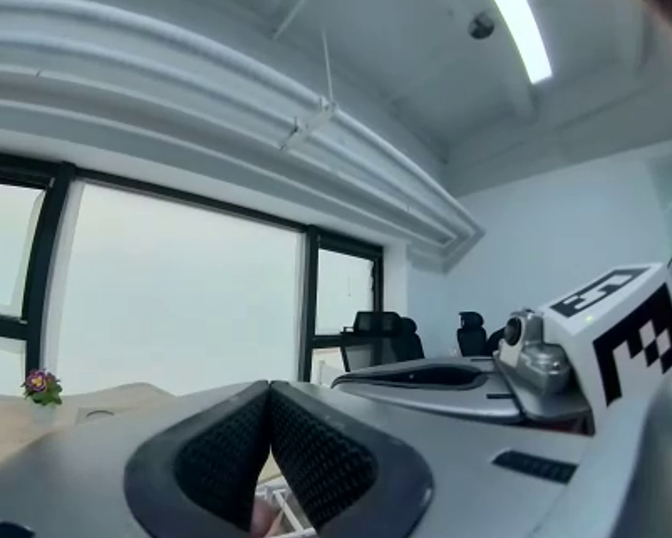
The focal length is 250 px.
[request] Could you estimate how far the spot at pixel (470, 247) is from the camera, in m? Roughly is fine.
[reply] Its depth is about 2.99 meters.
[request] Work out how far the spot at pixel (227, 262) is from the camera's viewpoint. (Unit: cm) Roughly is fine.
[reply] It's about 147 centimeters away.
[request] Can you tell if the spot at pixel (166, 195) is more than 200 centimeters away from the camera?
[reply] no
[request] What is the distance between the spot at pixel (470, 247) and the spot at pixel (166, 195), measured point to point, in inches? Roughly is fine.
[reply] Best guess: 123 inches.
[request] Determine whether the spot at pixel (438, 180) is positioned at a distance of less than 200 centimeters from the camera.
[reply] no
